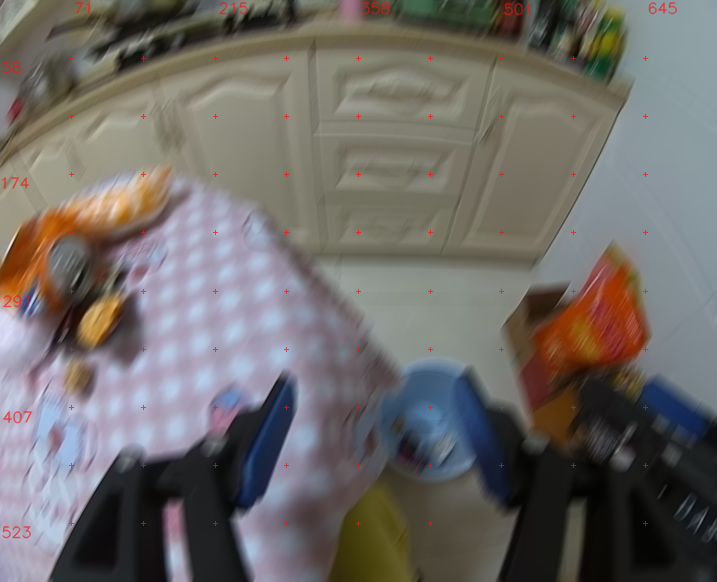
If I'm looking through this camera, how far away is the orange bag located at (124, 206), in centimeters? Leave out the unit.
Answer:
20.8
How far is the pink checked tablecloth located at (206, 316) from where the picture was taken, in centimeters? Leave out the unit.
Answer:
18.5
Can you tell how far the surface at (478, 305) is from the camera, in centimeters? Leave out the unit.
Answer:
104.0
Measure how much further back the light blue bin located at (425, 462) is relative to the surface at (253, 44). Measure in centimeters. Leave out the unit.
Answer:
21.5
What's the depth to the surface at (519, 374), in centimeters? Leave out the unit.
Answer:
87.6
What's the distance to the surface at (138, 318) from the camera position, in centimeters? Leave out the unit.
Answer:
18.3
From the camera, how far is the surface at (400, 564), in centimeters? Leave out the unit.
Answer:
25.8
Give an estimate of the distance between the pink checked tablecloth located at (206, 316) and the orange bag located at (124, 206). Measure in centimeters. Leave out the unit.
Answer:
13.8
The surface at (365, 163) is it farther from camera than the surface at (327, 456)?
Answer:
yes
